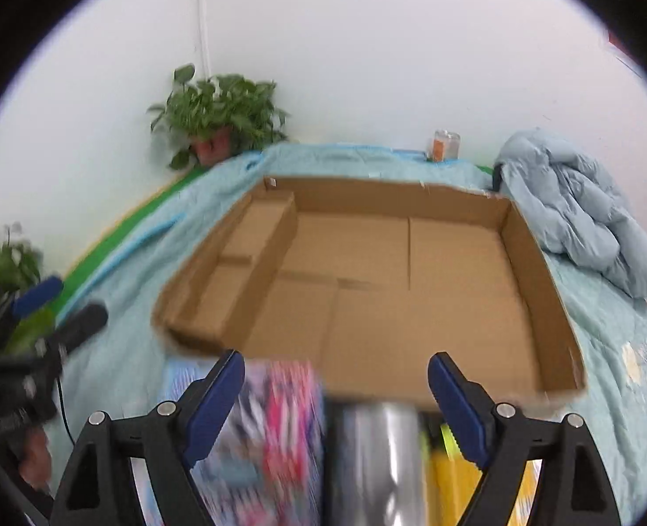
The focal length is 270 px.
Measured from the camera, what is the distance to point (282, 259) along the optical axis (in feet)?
1.27

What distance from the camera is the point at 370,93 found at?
0.72 meters

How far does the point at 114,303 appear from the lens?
35.2 cm

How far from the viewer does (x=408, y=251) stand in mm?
380

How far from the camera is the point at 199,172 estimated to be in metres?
0.84

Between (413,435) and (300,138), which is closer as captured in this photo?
(413,435)

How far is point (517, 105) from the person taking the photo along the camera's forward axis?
1.912 ft

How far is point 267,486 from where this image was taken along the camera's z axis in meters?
0.10

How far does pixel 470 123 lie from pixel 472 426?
893 mm

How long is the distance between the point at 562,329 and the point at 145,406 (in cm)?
44.1

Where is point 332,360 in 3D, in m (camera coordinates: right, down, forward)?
(0.009, 0.098, 0.263)

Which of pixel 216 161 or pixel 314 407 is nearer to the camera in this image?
pixel 314 407

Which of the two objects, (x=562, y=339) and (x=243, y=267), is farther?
(x=243, y=267)

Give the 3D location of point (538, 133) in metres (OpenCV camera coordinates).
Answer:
(0.433, -0.276, 0.381)

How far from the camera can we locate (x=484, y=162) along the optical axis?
29.12 inches

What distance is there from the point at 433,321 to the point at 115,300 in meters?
0.48

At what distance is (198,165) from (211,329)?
85.1 cm
